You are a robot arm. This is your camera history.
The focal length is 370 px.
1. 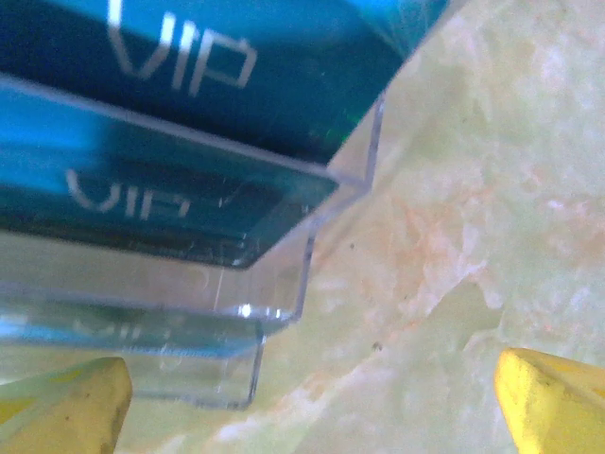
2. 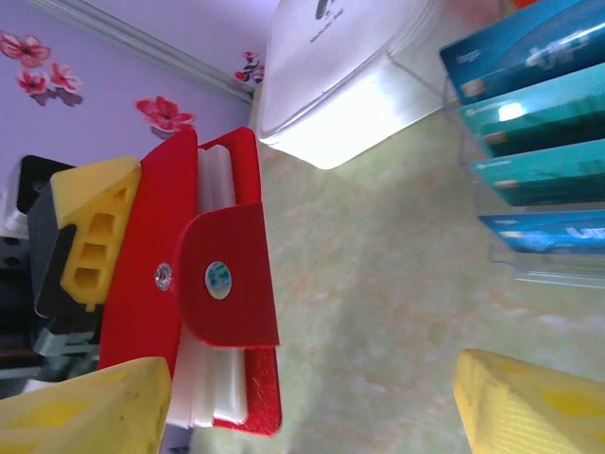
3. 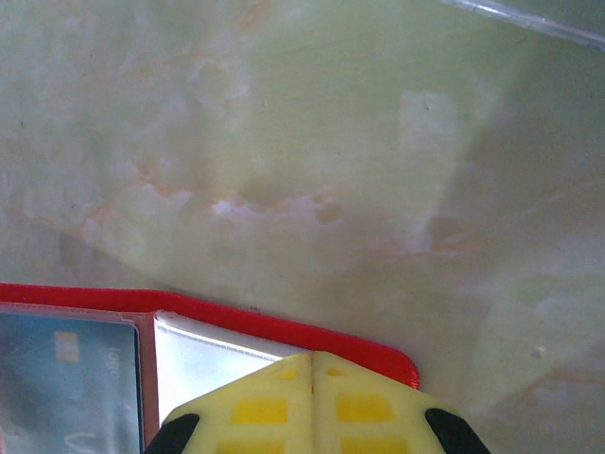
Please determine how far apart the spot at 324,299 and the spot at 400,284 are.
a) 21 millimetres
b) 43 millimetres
a
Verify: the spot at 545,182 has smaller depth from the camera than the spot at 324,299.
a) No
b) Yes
b
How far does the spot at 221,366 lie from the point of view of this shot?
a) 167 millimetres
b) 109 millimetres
b
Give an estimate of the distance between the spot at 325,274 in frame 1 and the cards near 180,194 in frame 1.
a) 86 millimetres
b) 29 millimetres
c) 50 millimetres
a
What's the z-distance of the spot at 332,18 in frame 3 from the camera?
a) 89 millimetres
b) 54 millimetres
a
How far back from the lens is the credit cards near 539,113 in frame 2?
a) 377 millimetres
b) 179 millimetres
b
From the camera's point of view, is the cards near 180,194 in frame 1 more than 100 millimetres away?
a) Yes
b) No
b
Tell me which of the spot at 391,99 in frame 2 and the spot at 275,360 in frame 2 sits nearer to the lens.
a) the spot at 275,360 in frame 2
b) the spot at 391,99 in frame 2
a
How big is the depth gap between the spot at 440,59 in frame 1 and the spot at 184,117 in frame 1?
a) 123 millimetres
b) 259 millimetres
a
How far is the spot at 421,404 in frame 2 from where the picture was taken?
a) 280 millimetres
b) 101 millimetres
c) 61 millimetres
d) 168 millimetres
a
